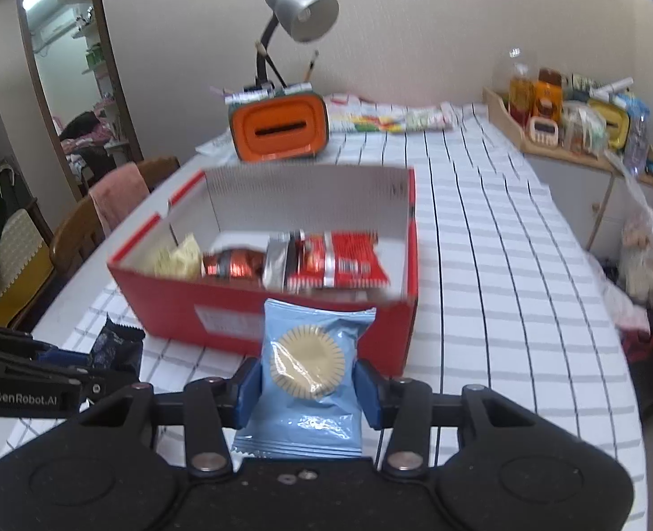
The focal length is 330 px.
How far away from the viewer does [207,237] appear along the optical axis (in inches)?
17.95

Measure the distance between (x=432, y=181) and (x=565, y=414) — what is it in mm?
444

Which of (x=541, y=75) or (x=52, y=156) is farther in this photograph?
(x=52, y=156)

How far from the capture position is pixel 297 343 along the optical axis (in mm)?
142

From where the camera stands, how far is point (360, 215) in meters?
0.425

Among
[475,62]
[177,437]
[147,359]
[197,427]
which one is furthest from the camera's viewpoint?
[475,62]

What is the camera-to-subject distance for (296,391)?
0.129m

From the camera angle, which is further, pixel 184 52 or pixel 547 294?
pixel 184 52

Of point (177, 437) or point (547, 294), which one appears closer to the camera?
point (177, 437)

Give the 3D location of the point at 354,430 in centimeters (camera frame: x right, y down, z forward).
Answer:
(1.2, 6.7, 12.5)

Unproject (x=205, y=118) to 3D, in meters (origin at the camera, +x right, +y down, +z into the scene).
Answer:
(-0.423, -0.531, 1.050)

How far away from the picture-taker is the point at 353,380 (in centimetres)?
13.1

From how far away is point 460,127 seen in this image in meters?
0.763

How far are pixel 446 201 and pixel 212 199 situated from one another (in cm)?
36.3

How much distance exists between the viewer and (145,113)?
41.64 inches

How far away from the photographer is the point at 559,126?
636 mm

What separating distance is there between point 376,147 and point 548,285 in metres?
0.477

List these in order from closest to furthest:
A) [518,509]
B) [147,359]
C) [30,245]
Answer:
[518,509]
[147,359]
[30,245]

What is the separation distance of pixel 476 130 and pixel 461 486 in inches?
35.17

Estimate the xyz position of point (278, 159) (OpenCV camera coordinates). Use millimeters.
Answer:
(-96, -215, 648)

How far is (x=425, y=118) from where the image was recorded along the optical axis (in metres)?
0.742

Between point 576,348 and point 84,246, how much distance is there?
2.999 feet

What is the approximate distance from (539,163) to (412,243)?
0.623 metres
